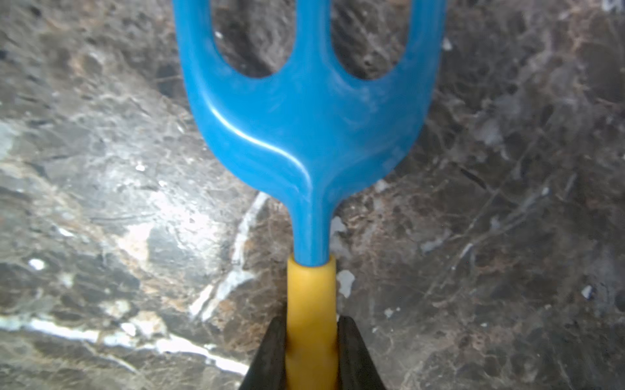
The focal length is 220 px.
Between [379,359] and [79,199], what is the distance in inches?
5.76

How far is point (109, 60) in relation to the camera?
2.87 inches

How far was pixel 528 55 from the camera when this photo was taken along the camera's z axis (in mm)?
91

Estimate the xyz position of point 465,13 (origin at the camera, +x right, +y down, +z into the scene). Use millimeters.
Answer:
(60, -68, 84)

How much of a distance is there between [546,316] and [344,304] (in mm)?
118

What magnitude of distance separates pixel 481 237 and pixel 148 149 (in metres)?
0.148

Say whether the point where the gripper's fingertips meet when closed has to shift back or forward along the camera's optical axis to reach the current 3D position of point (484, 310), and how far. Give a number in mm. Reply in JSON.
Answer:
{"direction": "forward", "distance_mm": 19}

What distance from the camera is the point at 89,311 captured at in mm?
89

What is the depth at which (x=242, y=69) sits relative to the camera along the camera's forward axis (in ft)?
0.257

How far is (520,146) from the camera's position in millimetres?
99

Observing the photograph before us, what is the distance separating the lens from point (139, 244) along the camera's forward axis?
0.086 m

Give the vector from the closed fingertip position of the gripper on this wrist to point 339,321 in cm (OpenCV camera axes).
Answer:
(1.1, -0.6, -0.8)

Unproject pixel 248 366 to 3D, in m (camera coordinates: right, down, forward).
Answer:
(-0.029, 0.073, 0.103)

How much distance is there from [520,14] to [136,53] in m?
0.145

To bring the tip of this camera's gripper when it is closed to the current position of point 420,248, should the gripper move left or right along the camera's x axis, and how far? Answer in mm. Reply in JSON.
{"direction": "right", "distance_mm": 51}

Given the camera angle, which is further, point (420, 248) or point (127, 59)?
point (420, 248)

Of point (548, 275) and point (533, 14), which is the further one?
point (548, 275)

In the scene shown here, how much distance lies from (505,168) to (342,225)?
0.259 ft

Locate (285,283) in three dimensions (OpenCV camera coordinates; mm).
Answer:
(-11, 34, 97)

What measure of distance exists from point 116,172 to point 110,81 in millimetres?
29

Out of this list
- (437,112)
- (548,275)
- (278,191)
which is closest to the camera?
(278,191)

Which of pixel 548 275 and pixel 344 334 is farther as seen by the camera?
pixel 548 275

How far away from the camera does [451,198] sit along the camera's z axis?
9.9 centimetres

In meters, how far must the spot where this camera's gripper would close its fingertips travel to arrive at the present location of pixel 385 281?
0.039

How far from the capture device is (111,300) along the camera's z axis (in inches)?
3.51

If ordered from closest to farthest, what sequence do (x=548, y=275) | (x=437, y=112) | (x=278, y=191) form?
(x=278, y=191) < (x=437, y=112) < (x=548, y=275)

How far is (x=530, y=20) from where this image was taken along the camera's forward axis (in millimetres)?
88
